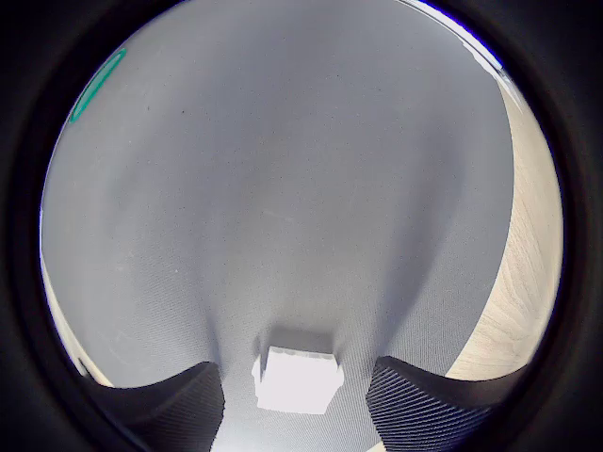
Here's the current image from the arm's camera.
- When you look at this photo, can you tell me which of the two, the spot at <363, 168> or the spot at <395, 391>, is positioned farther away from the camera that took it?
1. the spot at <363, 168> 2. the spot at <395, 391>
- 1
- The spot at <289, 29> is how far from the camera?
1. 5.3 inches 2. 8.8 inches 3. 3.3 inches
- 3
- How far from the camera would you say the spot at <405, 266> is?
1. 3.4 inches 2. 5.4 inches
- 1
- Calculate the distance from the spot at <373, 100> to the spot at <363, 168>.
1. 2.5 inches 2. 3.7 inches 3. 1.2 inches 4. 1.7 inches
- 3
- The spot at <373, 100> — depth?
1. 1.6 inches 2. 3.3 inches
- 2
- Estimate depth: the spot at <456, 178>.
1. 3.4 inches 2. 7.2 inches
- 1
